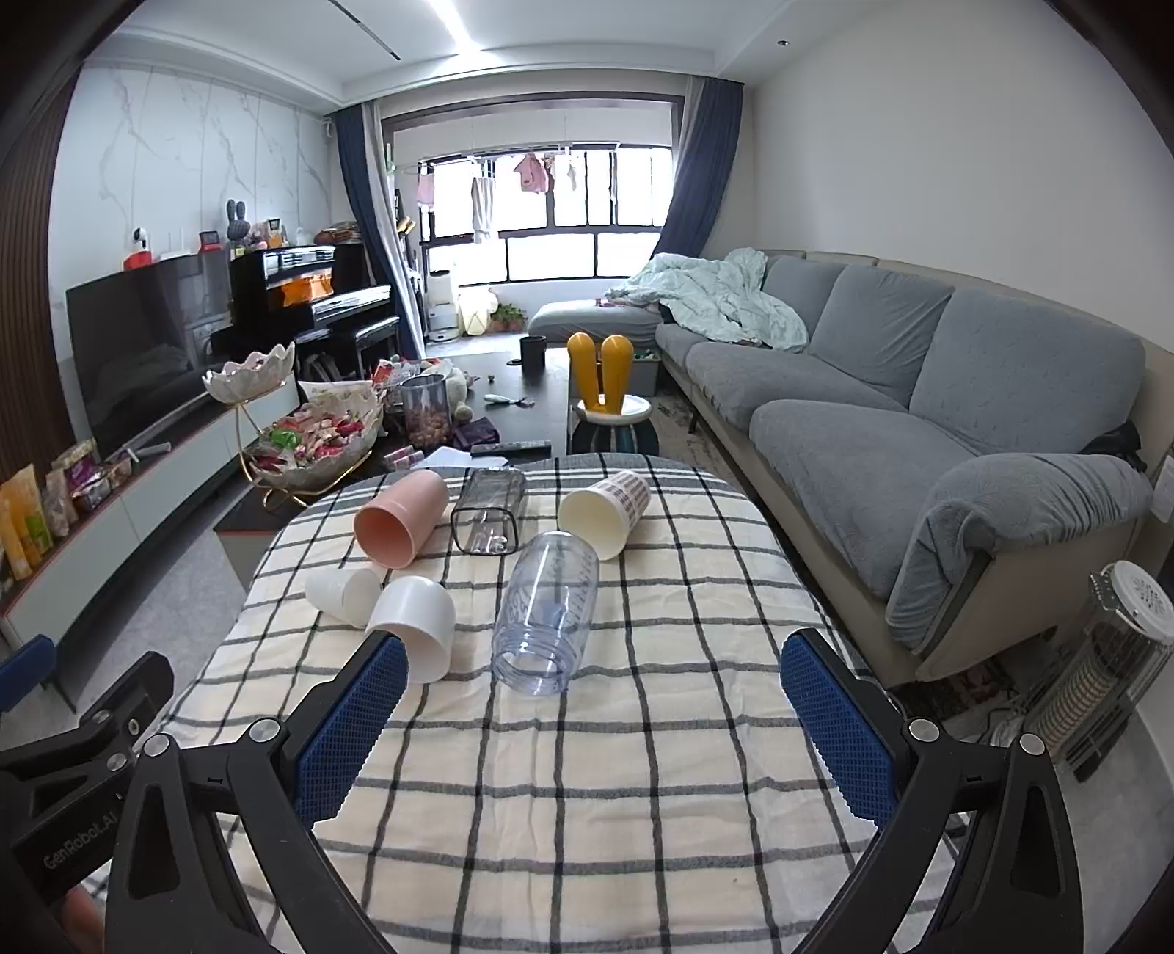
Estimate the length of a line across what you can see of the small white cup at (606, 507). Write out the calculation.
Actual size ≈ 5.7 cm
Edge pixels: (583, 489), (632, 527)
Size in pixels = √((632 − 583)² + (527 − 489)²) = 62 px
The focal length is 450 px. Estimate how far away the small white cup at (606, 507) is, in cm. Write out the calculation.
Depth = focal length × actual size ÷ size in pixels = 450 × 5.7 ÷ 62 = 41.4 cm
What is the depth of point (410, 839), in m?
0.20
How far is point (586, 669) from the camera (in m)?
0.33
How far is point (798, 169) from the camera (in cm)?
201.2
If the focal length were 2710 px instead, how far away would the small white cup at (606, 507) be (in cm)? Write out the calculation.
Depth = focal length × actual size ÷ size in pixels = 2710 × 5.7 ÷ 62 = 249.1 cm
